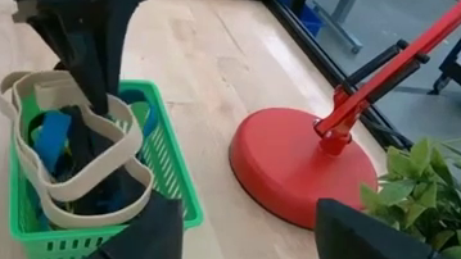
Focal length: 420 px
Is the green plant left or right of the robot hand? right
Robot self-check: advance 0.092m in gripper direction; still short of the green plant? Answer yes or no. yes
